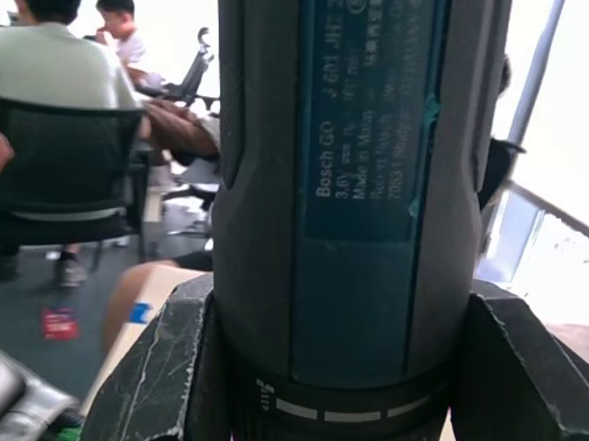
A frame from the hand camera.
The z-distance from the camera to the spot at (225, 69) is 64 mm.
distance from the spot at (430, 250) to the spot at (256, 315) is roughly 24 mm
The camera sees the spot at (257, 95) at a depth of 61 mm.
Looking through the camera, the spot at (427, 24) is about 58 mm away.
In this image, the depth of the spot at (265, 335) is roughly 70 mm.
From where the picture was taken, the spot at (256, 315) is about 70 mm away.
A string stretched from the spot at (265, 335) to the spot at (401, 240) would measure 22 mm.
